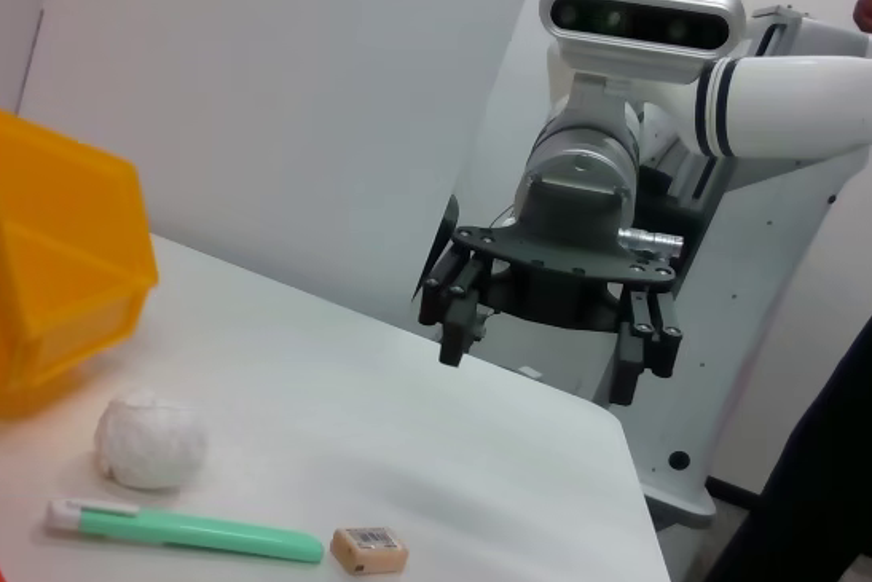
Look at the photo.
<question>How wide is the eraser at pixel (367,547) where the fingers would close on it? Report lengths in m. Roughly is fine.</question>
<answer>0.02 metres</answer>
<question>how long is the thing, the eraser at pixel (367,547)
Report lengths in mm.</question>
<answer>38 millimetres</answer>
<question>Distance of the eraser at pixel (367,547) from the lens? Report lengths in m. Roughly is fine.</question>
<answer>0.47 metres</answer>
